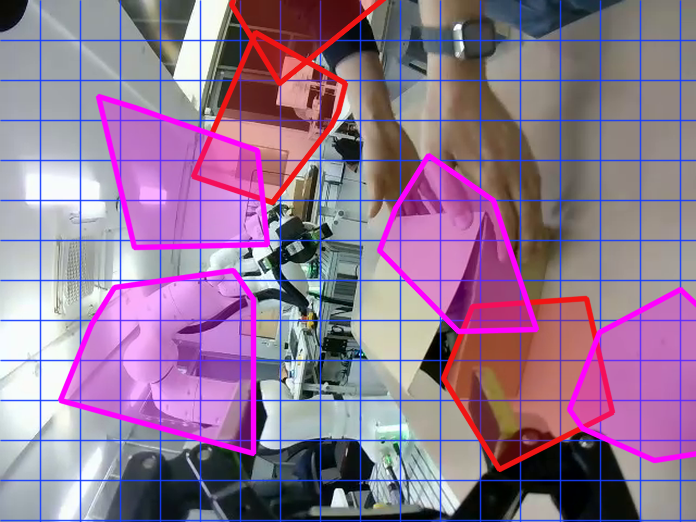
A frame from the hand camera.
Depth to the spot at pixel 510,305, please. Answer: around 0.36m
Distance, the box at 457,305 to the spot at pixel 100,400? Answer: around 3.75m
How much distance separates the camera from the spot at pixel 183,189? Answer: around 5.43m
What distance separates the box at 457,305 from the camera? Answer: around 0.37m
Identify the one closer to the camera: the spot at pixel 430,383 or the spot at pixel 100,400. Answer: the spot at pixel 430,383
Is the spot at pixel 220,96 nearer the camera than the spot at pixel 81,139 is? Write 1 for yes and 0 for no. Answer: 0
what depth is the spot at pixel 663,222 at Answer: around 0.23m
